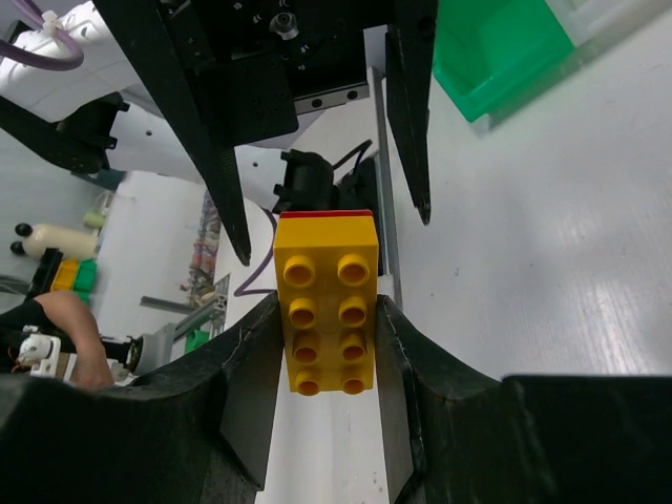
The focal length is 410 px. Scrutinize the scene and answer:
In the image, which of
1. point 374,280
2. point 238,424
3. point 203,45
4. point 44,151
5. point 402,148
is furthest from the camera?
point 44,151

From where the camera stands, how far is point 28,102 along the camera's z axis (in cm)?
36.8

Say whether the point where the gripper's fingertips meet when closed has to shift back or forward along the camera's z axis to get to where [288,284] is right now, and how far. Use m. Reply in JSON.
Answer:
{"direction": "back", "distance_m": 0.027}

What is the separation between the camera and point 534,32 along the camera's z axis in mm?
455

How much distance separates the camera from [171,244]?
7.982 feet

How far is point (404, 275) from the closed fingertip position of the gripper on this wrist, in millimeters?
373

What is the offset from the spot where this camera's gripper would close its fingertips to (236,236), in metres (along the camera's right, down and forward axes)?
(-0.042, -0.024, 0.033)

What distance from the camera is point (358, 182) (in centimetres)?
63.2

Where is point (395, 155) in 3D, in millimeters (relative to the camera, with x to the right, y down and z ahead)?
(75, -137, 604)

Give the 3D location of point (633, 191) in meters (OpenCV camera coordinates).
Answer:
(0.235, -0.047, 0.332)

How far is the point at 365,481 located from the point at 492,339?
0.719 ft

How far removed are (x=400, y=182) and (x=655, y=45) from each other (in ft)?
0.998

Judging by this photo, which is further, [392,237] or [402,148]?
[392,237]

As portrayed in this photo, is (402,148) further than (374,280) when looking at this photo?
Yes

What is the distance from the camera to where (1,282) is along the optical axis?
6.768 ft

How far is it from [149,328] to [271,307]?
2303mm

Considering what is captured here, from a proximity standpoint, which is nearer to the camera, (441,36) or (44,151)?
(44,151)

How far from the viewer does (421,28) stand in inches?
6.55

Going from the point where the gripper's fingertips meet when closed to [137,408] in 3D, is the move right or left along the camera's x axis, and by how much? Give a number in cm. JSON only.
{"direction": "left", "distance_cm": 1.8}

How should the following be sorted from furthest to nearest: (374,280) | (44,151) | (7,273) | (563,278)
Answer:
(7,273), (44,151), (563,278), (374,280)

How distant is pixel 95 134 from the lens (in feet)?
1.383

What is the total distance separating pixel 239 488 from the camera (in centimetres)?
8.7

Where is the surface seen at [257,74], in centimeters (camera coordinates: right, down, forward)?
(-4.1, -8.3, 19.4)

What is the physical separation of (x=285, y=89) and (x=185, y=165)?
1.010 ft

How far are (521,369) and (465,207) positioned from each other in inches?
7.38

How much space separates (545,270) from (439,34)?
0.310 m

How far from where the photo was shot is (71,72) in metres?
0.336
